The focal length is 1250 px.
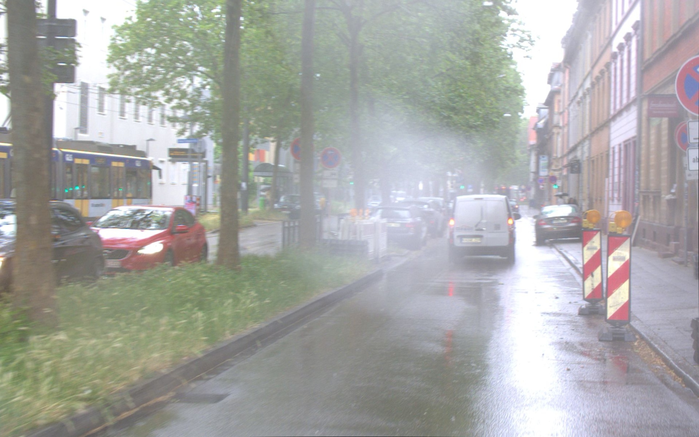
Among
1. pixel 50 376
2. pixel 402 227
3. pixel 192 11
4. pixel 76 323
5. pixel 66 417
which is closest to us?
pixel 66 417

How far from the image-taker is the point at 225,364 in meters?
12.0

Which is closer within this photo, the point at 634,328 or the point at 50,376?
the point at 50,376

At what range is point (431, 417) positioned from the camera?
363 inches

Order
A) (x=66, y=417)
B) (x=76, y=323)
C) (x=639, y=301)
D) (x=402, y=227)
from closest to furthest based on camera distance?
(x=66, y=417), (x=76, y=323), (x=639, y=301), (x=402, y=227)

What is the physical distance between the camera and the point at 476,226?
3176 centimetres

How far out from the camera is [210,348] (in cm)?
1197

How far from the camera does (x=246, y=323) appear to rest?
549 inches

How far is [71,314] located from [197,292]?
3236 millimetres

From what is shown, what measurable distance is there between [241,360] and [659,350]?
16.9ft

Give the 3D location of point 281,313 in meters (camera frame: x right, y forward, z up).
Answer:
(-0.83, 15.87, -1.26)

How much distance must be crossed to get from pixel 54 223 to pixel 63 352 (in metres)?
1.96

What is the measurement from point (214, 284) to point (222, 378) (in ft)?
15.6

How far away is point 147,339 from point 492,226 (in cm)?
2202

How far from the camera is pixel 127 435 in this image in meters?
9.00

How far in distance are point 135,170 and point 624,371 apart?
1615 inches

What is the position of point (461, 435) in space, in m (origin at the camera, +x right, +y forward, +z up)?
(0.79, 8.57, -1.51)

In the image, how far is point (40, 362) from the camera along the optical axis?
8.79 m

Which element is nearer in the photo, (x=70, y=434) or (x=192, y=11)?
(x=70, y=434)

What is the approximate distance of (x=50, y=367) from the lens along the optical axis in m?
8.83

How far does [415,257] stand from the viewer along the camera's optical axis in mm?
35206

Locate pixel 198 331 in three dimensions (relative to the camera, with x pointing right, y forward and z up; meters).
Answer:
(-1.45, 12.16, -1.14)

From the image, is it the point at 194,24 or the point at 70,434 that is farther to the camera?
the point at 194,24
